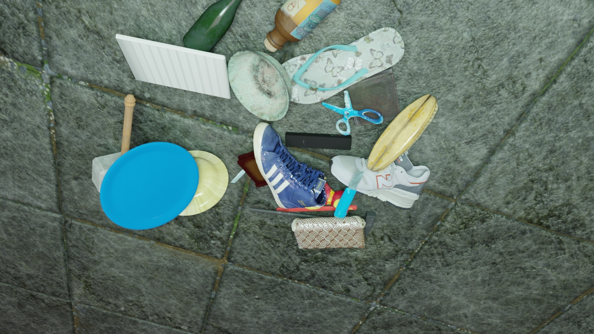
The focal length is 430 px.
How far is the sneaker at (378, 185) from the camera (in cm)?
96.1
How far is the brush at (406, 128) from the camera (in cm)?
87.8
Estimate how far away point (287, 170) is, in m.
0.91
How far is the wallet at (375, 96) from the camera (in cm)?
87.5
